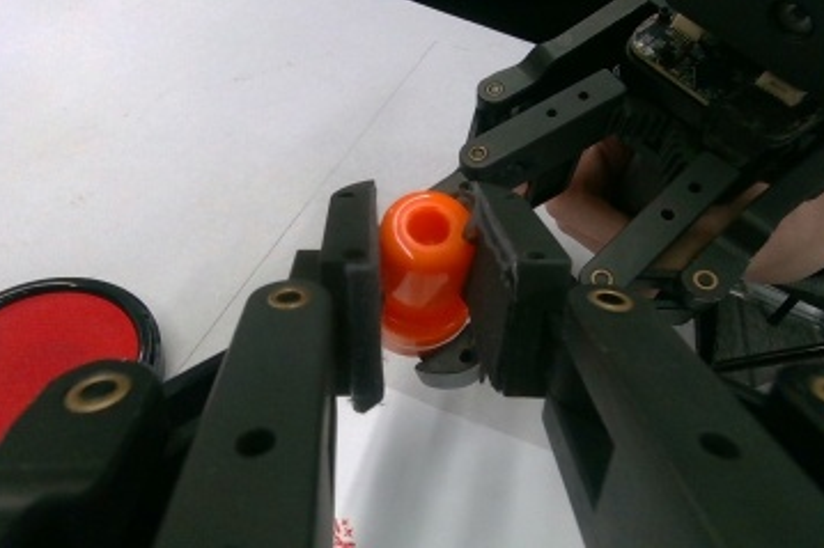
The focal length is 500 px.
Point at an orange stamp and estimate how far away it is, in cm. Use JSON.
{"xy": [425, 267], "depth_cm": 9.7}
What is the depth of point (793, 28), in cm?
9.8
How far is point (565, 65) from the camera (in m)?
0.141
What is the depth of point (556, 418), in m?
0.078
